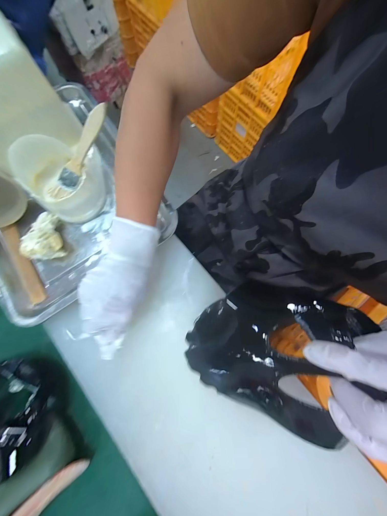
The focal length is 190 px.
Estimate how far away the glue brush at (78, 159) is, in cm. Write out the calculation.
Edge pixels: (106, 104), (55, 199)
Real size parallel to the image plane ≈ 15.4 cm
Size in pixels = √((106 − 55)² + (199 − 104)²) = 108 px
Depth = focal length × real size ÷ size in pixels = 190 × 15.4 ÷ 108 = 27.1 cm
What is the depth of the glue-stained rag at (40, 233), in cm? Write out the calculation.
Edge pixels: (44, 211), (44, 260)
Real size parallel to the image plane ≈ 7.7 cm
Size in pixels = 260 − 211 = 49 px
Depth = focal length × real size ÷ size in pixels = 190 × 7.7 ÷ 49 = 29.9 cm
